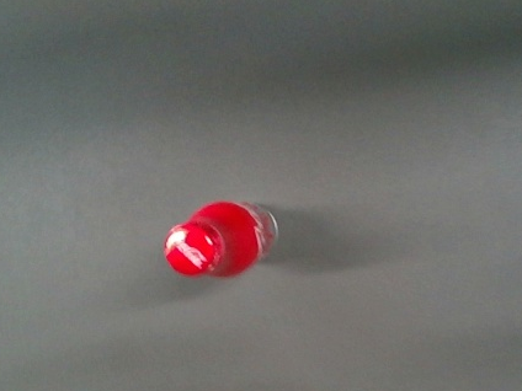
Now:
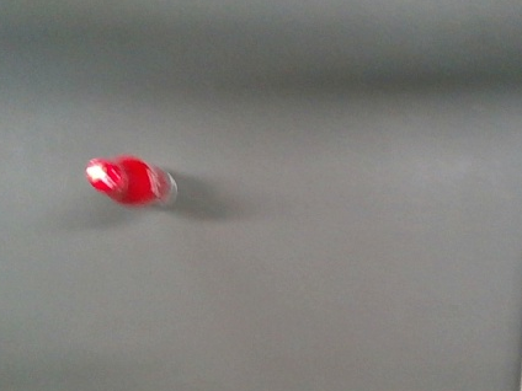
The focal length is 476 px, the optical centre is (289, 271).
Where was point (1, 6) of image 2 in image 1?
[15, 10]
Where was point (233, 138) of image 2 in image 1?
[357, 147]
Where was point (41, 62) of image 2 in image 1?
[75, 79]
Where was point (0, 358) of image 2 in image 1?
out of view
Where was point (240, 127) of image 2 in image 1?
[366, 129]
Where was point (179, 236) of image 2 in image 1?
[293, 299]
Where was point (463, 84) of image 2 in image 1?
out of view
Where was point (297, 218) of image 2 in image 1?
[463, 253]
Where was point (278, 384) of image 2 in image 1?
out of view
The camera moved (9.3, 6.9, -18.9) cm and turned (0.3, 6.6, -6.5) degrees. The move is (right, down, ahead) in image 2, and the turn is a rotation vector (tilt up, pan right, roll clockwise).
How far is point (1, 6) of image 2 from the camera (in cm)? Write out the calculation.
In image 1: (15, 10)
Lens distortion: small
With the camera's turn undone = (15, 10) rotated by (-0.3, -6.6, 6.5) degrees = (-28, -41)
Parallax in y = -41 - 6 = -47 px
Pixels from centre = -41 - 271 = -312 px
Depth = (focal length · move down - pixels from centre · move ahead) / parallax = (476 · 6.9 - (-312) · (-18.9)) / (-47) = (3284.4 - 5896.8) / (-47) = -2612.4 / (-47) = 55.6 cm
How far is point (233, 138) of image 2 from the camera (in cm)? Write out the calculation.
In image 1: (357, 147)
Lens distortion: small
With the camera's turn undone = (357, 147) rotated by (-0.3, -6.6, 6.5) degrees = (315, 156)
Parallax in x = 315 - 233 = 82 px
Pixels from centre = 315 - 289 = 26 px
Depth = (focal length · move right - pixels from centre · move ahead) / parallax = (476 · 9.3 - 26 · (-18.9)) / 82 = (4426.8 - (-491.4)) / 82 = 4918.2 / 82 = 60.0 cm
